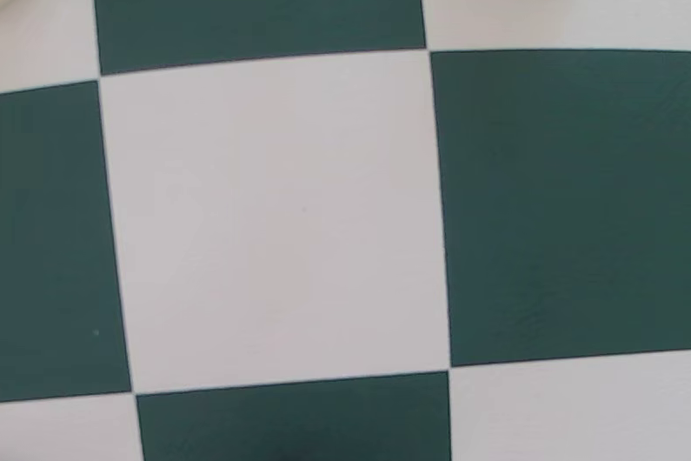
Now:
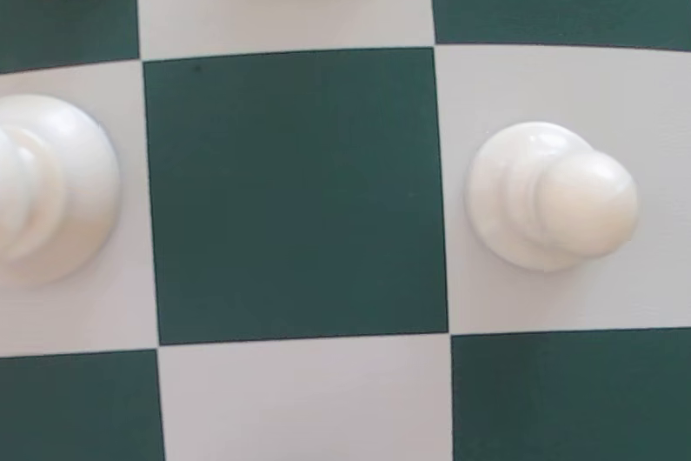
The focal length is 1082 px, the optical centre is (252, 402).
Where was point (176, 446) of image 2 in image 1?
[124, 188]
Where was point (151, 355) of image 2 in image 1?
[97, 85]
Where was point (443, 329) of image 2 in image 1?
[421, 44]
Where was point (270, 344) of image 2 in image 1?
[227, 65]
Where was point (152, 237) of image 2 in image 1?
out of view
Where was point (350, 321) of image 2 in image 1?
[316, 37]
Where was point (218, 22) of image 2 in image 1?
out of view
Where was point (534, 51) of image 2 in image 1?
out of view
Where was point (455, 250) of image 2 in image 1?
out of view
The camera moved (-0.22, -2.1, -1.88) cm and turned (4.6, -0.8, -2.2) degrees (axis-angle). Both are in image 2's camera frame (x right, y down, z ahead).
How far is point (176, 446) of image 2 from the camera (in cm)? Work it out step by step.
Match in image 1: (124, 188)
Lens distortion: small
With the camera's turn undone = (124, 188) rotated by (-4.6, 0.8, 2.2) degrees = (147, 273)
Shift in y = 273 - 446 = -173 px
Pixels from centre = 273 - 402 = -129 px
Depth = (focal length * move down - pixels from centre * move ahead) / shift = (1082 * (-2.1) - (-129) * (-1.88)) / (-173) = (-2272.2 - 242.52) / (-173) = -2514.72 / (-173) = 14.5 cm
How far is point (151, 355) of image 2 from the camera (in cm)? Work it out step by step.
Match in image 1: (97, 85)
Lens distortion: too large to triangulate
Depth by eye ≈ 13.8 cm
